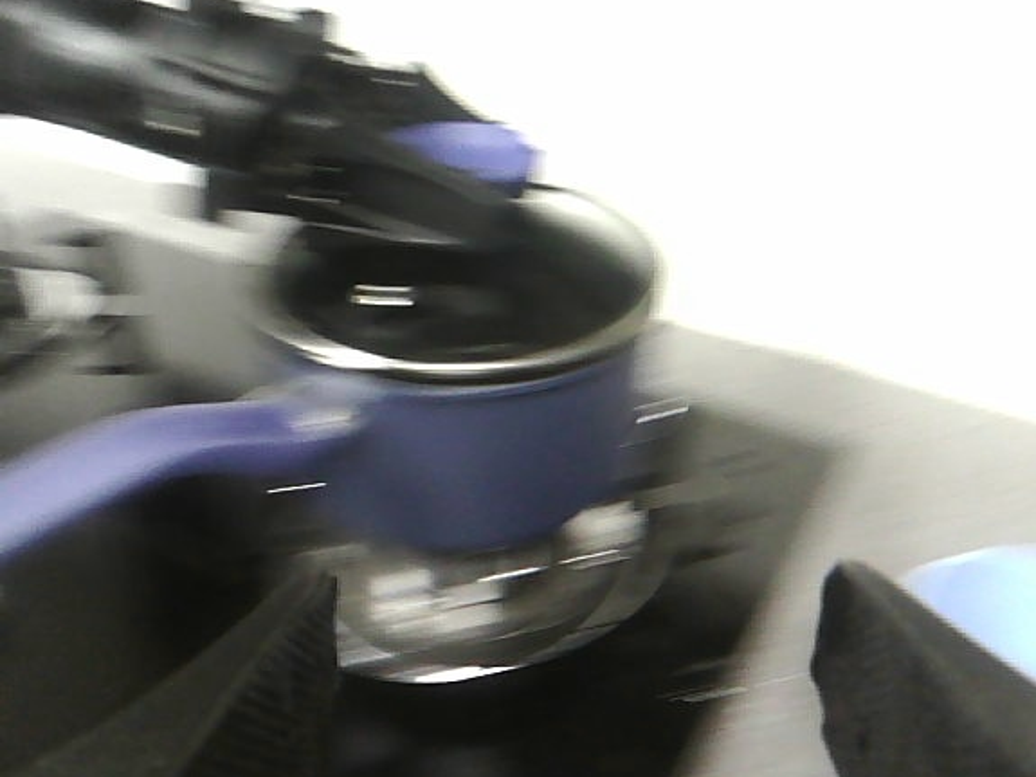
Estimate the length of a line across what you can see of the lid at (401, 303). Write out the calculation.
Real span ≈ 15.5 cm
Edge pixels: (261, 327), (654, 261)
Span in the image = √((654 − 261)² + (327 − 261)²) = 399 px
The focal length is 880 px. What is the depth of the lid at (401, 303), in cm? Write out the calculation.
Distance = focal length × real span / span in the image = 880 × 15.5 / 399 = 34.2 cm
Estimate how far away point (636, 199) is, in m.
0.594
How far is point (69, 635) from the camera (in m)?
0.382
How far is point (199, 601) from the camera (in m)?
0.401
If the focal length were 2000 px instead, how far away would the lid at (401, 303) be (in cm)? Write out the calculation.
Distance = focal length × real span / span in the image = 2000 × 15.5 / 399 = 77.7 cm
